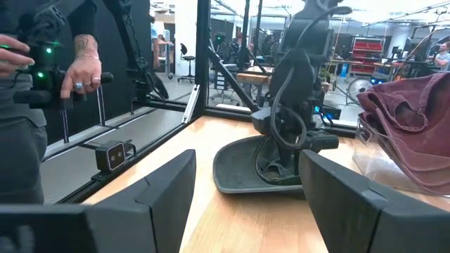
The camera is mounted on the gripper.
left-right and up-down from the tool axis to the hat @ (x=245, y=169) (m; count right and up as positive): [0.030, -0.174]
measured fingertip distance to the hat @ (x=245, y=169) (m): 0.338
